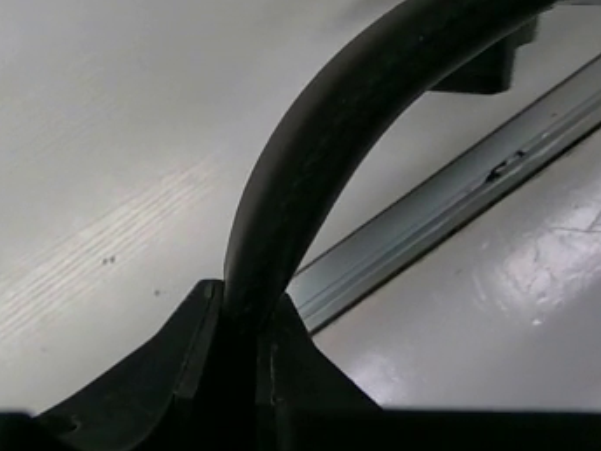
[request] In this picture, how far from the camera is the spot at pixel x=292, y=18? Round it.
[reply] 0.48 m from the camera.
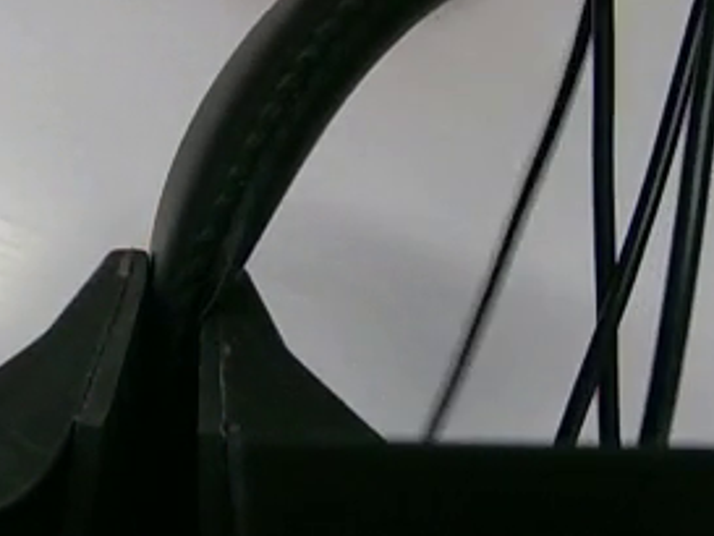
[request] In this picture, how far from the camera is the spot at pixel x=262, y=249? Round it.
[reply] 0.54 m from the camera.
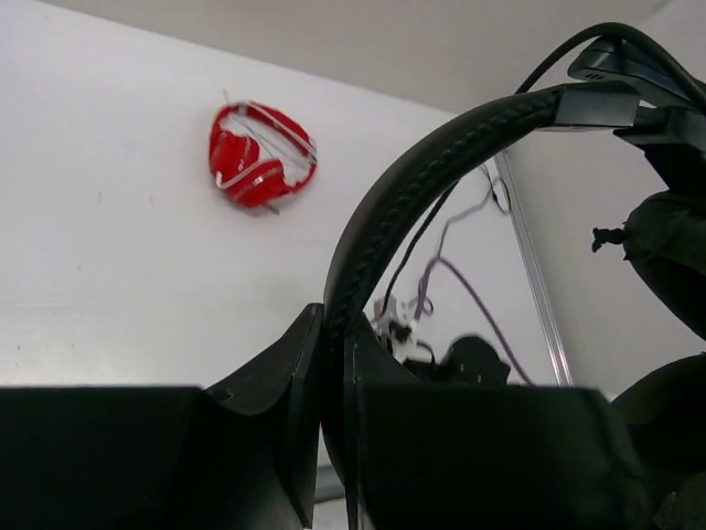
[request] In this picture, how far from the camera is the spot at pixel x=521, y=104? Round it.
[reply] 0.10 m from the camera.
